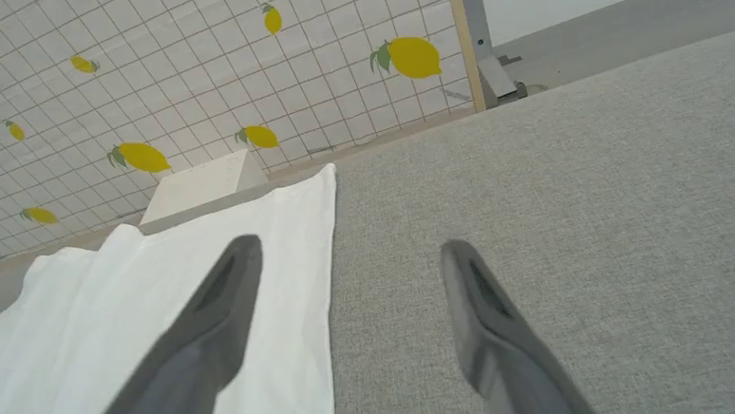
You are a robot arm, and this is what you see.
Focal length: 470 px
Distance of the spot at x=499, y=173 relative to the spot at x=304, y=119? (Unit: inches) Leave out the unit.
26
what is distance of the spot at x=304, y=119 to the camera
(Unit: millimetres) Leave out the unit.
916
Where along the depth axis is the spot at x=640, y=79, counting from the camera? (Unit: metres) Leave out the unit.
0.34
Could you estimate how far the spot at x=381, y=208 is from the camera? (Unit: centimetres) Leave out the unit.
33
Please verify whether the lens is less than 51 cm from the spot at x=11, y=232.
no
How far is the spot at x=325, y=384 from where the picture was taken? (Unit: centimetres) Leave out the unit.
23
